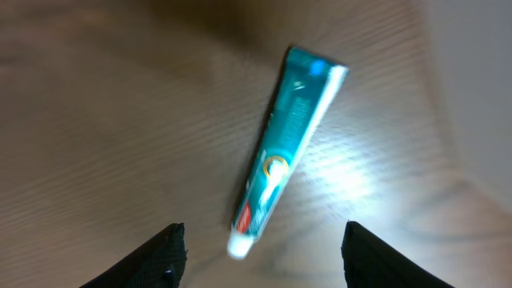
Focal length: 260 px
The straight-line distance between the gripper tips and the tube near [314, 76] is 8.6 centimetres.
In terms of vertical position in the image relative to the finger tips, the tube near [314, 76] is further up.
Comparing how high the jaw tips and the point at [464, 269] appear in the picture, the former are higher.
